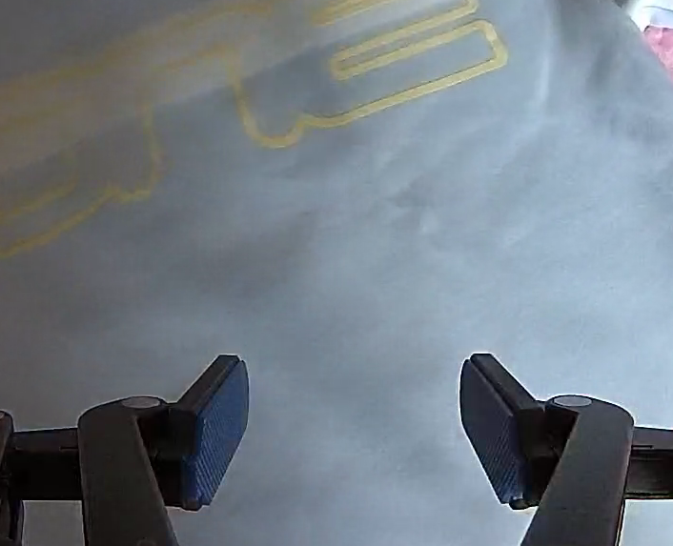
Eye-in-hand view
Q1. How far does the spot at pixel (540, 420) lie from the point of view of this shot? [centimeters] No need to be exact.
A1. 10 centimeters

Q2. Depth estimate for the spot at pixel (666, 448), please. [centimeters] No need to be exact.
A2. 8 centimeters

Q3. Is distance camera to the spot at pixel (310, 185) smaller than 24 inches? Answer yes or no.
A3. Yes

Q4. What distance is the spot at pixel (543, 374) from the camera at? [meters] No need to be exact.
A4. 0.22 meters

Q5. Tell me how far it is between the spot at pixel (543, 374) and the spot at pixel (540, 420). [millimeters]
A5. 123 millimeters

